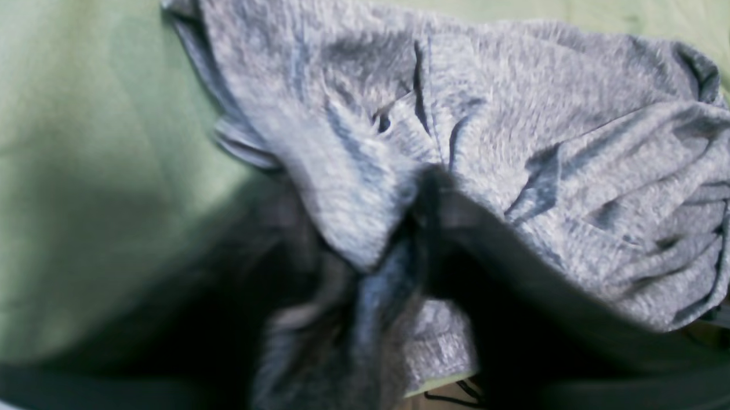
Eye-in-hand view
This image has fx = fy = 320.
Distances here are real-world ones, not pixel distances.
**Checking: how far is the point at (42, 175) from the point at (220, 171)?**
4.9 centimeters

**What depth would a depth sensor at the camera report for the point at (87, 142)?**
9.9 centimeters

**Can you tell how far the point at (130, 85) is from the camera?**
10.2 centimeters

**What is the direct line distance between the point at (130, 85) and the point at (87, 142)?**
2.2 centimeters

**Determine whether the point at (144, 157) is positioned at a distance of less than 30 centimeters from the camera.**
yep

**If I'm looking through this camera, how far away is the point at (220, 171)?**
11.0 centimeters

